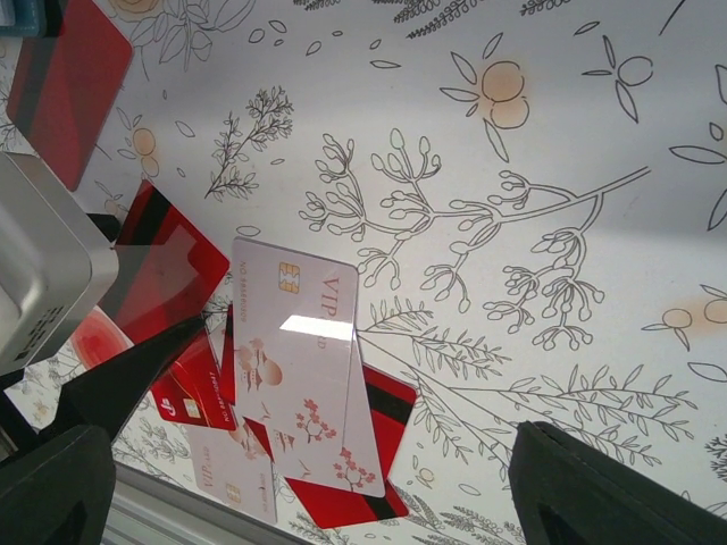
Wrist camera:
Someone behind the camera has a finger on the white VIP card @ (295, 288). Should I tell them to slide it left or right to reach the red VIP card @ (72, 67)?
Left
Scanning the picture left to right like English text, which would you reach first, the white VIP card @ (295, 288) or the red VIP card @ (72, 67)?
The red VIP card
